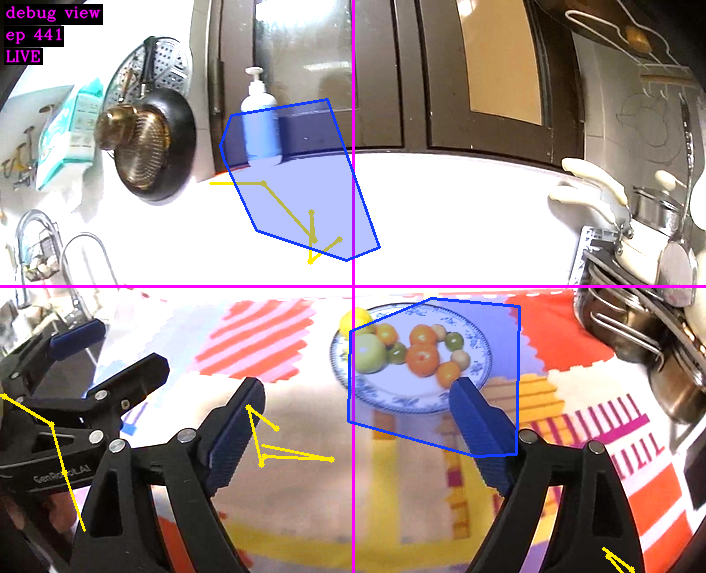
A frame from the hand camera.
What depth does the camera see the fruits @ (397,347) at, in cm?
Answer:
34 centimetres
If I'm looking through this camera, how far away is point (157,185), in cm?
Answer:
36 centimetres
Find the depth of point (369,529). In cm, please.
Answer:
17 centimetres
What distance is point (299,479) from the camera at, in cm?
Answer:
22 centimetres
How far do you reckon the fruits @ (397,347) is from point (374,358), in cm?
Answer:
4 centimetres
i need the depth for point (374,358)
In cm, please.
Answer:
31 centimetres
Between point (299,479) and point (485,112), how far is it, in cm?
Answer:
60 centimetres
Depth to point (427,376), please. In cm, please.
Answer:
31 centimetres
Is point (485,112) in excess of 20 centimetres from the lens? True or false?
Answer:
true
